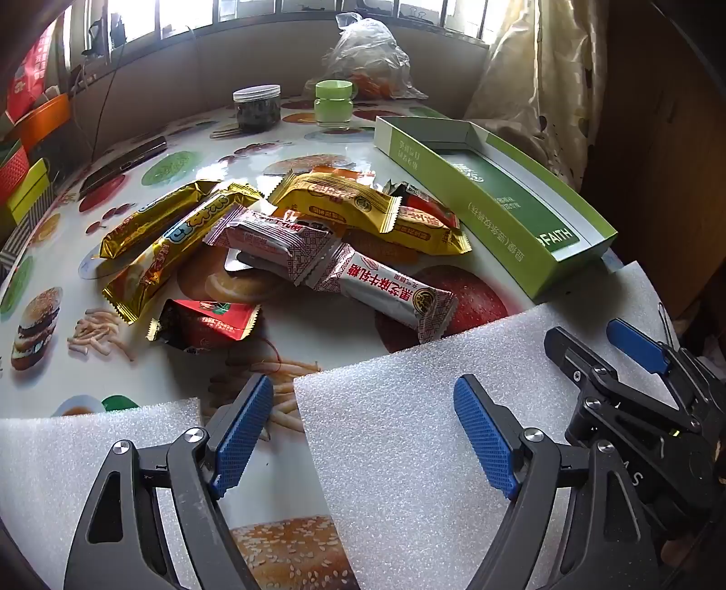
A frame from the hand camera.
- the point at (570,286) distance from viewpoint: 17.3 centimeters
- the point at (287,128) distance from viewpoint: 32.0 centimeters
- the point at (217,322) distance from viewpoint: 11.6 centimeters
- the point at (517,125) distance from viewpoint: 52.2 centimeters
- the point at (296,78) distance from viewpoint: 46.7 centimeters
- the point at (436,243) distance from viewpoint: 17.1 centimeters
